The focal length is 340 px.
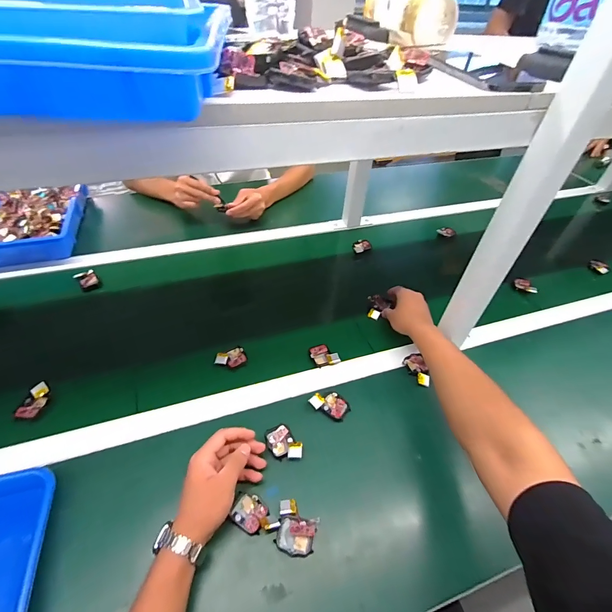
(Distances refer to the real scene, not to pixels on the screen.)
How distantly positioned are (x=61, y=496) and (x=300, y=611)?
31.5 cm

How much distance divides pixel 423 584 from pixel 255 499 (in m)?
0.217

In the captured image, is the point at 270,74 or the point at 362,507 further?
the point at 362,507

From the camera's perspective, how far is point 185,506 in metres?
0.382

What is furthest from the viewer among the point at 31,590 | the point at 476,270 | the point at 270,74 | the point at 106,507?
the point at 476,270

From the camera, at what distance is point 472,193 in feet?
4.164

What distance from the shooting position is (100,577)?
0.392m

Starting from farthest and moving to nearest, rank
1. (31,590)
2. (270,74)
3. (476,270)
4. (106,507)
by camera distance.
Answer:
(476,270) > (106,507) > (31,590) > (270,74)

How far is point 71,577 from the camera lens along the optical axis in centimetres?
37.9

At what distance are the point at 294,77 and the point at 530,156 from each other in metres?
0.292

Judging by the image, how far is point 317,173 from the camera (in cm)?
106.9

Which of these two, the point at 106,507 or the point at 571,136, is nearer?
the point at 571,136

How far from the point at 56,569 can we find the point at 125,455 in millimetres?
133

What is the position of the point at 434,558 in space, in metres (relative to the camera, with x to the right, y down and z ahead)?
(0.153, 0.301, 0.403)

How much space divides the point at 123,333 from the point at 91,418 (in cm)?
22.4

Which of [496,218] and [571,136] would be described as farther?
[496,218]

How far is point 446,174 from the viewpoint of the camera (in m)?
1.327

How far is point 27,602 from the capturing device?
0.344 metres

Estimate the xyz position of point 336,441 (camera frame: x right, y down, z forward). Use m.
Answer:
(0.044, 0.198, 0.492)

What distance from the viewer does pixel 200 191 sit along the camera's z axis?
81.8cm

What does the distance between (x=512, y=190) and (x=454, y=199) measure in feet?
3.356

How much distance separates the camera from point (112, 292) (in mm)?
700

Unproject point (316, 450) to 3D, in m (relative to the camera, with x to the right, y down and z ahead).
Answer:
(0.015, 0.206, 0.483)
